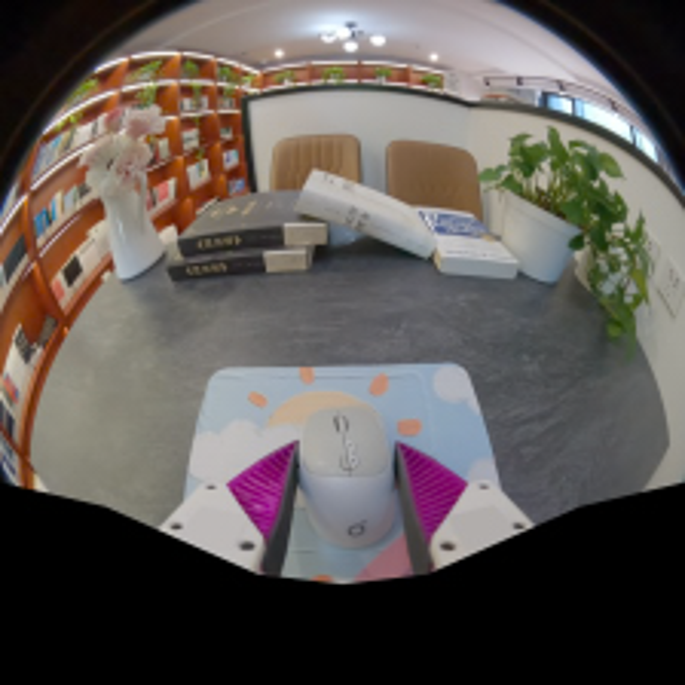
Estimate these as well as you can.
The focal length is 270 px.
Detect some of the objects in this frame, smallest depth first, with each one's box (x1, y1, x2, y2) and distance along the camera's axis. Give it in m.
blue mouse pad: [187, 364, 498, 581]; 0.216 m
white book: [294, 171, 434, 257]; 0.317 m
black book: [177, 190, 327, 257]; 0.347 m
black book: [165, 242, 315, 281]; 0.352 m
white book: [416, 208, 520, 278]; 0.363 m
brown chair: [385, 141, 483, 220]; 0.809 m
brown chair: [269, 135, 361, 190]; 0.988 m

